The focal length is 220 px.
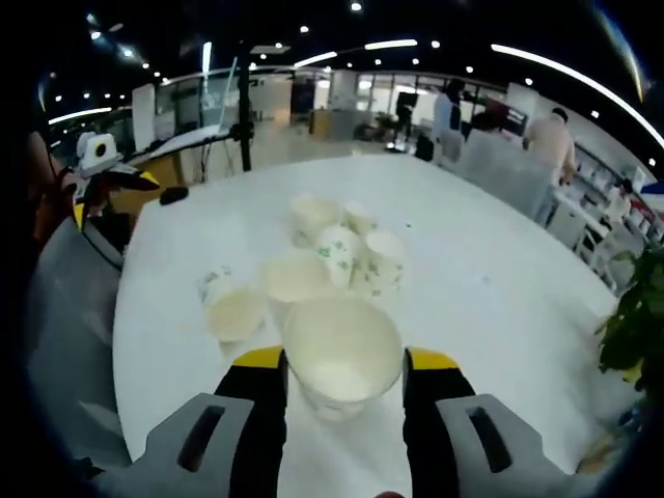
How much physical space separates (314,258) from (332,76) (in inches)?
235.54

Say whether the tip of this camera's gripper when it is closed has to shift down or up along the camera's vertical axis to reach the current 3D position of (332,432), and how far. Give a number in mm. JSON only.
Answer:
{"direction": "down", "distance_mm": 113}

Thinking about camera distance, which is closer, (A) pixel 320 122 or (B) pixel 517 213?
(B) pixel 517 213

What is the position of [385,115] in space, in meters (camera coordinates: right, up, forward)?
(1.042, 3.356, 4.592)

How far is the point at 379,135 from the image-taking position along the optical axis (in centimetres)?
482.3

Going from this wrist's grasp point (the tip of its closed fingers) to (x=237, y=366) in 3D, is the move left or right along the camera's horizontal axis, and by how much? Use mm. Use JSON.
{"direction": "left", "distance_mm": 57}

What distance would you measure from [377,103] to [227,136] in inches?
212.84

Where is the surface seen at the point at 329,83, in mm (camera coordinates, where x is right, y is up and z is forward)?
(-339, 4249, 4345)

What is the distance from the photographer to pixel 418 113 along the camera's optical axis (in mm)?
4268

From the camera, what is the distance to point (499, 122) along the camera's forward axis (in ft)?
5.894

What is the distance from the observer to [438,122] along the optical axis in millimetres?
2168

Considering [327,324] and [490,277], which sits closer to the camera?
[327,324]

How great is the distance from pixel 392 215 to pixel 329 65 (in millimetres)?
5916

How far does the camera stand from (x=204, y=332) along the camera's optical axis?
22.0cm

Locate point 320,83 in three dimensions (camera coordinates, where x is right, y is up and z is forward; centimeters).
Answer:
(-57.1, 423.0, 431.0)

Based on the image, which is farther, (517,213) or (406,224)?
(517,213)

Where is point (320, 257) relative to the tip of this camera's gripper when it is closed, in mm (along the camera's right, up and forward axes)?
(-35, 50, 99)

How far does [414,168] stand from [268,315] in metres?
0.837

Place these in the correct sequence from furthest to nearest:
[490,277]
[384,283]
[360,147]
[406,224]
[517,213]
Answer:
[360,147] → [517,213] → [406,224] → [490,277] → [384,283]

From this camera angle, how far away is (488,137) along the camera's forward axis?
2.405 ft

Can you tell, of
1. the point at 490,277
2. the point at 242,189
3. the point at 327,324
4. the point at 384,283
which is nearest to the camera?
the point at 327,324

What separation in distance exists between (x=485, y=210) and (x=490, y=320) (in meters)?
0.483

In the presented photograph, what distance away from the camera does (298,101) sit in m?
4.452

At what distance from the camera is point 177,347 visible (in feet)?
0.639

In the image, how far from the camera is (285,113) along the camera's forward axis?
4569 mm

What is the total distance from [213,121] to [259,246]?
18.739 ft

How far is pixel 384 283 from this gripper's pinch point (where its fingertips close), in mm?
138
